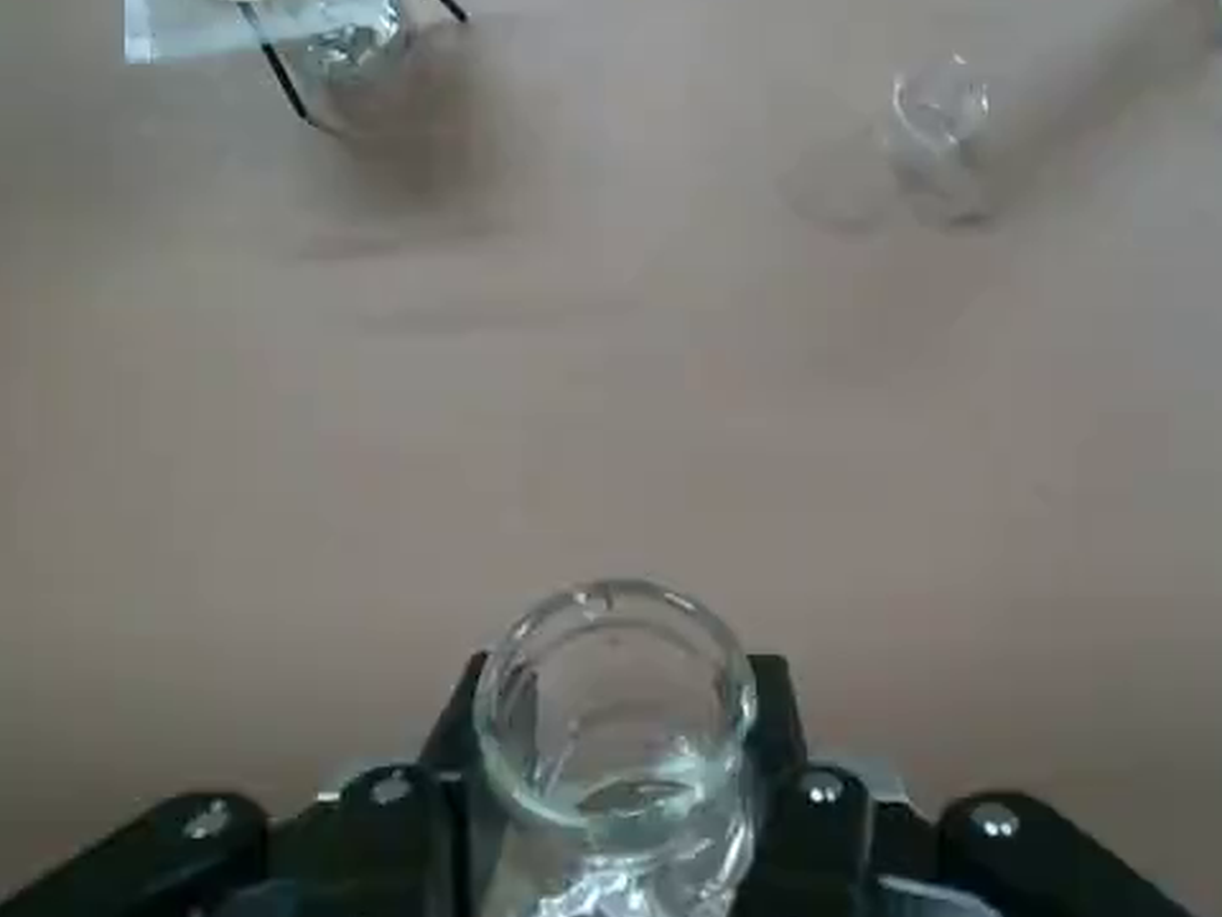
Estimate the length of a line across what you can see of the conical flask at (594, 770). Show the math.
True size ≈ 3.3 cm
Edge pixels: (482, 770), (752, 770)
Apparent size = 752 − 482 = 270 px
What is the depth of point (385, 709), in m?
0.550
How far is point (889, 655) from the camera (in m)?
0.547
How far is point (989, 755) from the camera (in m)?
0.541
